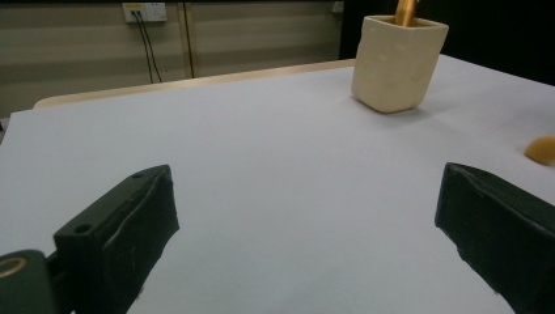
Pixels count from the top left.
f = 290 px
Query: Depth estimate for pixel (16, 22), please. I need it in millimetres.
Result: 1059 mm
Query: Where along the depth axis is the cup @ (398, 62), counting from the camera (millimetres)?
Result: 335 mm
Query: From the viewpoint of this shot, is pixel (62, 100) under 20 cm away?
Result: no
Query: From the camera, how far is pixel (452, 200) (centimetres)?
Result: 8.7 cm
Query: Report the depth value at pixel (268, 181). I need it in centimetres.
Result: 25.7 cm
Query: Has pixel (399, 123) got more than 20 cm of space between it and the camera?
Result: yes
